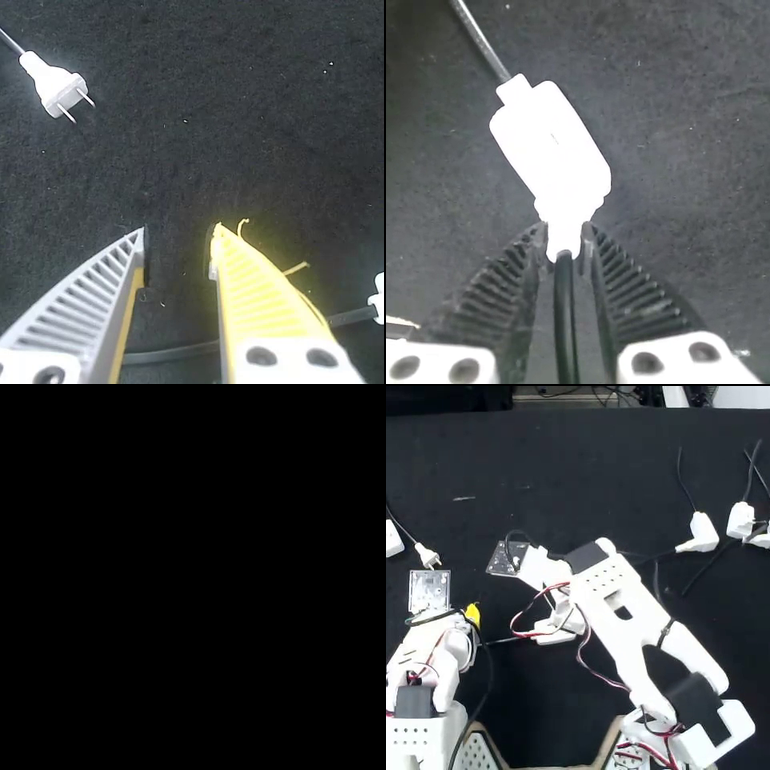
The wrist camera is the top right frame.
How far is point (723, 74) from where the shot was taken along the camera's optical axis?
0.141m

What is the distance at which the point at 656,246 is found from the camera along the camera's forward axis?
0.580 feet

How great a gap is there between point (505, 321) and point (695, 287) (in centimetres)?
12.7

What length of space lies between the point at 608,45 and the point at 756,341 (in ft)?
0.581

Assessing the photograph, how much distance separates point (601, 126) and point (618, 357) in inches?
3.81

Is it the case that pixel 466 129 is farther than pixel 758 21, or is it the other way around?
pixel 466 129

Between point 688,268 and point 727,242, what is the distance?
2.3cm

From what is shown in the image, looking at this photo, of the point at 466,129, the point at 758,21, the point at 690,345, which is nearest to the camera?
the point at 690,345

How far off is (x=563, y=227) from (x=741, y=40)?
0.318 ft

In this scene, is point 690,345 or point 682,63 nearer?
point 690,345

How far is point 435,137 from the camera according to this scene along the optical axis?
0.156 meters

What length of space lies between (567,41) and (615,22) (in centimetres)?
1.9

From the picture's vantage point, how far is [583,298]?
19.2 cm

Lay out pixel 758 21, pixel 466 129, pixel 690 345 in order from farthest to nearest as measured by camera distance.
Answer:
pixel 466 129
pixel 758 21
pixel 690 345

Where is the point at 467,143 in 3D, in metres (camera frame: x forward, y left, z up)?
(0.156, 0.047, 0.021)

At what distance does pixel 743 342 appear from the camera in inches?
8.00

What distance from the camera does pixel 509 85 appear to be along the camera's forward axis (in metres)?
0.137

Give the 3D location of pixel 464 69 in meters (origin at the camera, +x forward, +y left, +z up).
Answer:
(0.143, 0.044, 0.048)

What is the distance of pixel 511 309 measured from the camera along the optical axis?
0.300 feet

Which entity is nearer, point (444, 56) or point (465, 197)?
point (444, 56)

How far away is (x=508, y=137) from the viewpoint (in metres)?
0.134

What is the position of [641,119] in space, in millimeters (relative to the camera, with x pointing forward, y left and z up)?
(149, -26, 30)

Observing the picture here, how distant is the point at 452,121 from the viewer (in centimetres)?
15.2
